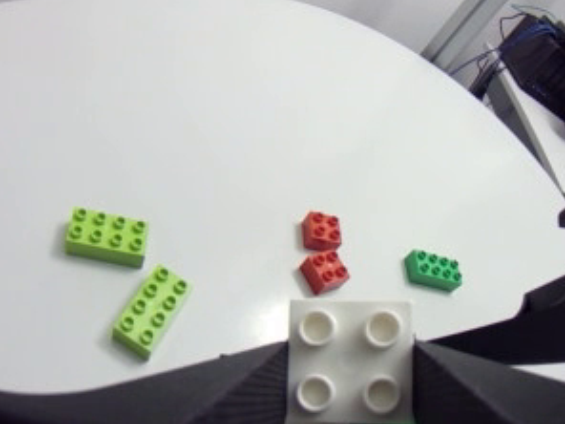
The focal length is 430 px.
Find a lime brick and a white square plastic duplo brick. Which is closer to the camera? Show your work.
Lime brick: at (105, 237), depth ≈ 28.4 cm
White square plastic duplo brick: at (352, 335), depth ≈ 10.6 cm
Depths: 10.6 < 28.4
Closer: white square plastic duplo brick
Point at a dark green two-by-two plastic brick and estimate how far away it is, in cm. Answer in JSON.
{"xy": [432, 270], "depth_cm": 45.5}
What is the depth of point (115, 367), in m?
0.25
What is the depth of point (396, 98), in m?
0.70
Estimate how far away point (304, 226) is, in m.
0.41
